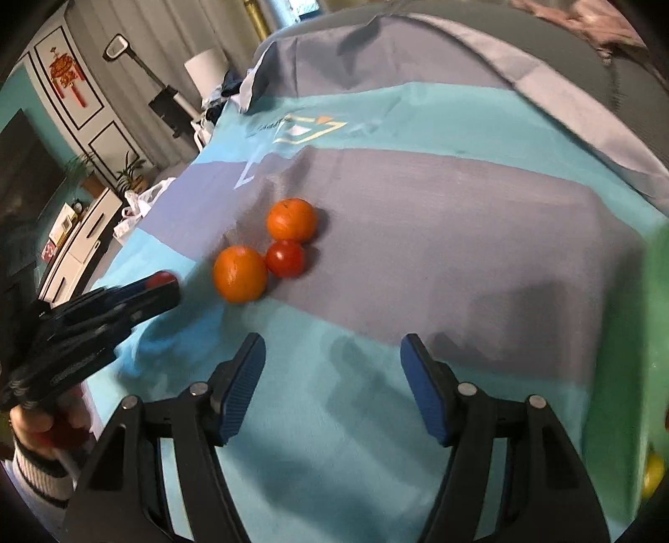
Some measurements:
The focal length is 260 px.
Give me the direct distance from the red fruit seen at <161, 278> to the spot at pixel <193, 78>.
1: 114cm
2: 71cm
3: 183cm
1
Check whether the red fruit seen at <161, 278> lies at a greater depth than the spot at pixel <193, 78>.
1: No
2: Yes
1
Guess how far the spot at pixel <464, 245> is from the lens.
1: 11cm
2: 16cm
2
I want to know how far the spot at pixel <349, 157> is from the spot at pixel <181, 90>.
1: 257cm
2: 153cm
2
Camera-to-spot at pixel <403, 188> range?
1: 20cm
2: 41cm
1
How much extra distance from the camera does the spot at pixel <181, 90> have compared with the spot at pixel <349, 157>?
1: 36cm
2: 77cm
2
Is the spot at pixel <162, 102> farther from the camera than the spot at pixel <423, 89>?
1: Yes
2: No
1
How far off is the spot at pixel <403, 188> from the spot at pixel <162, 102>?
1: 203cm
2: 133cm
2
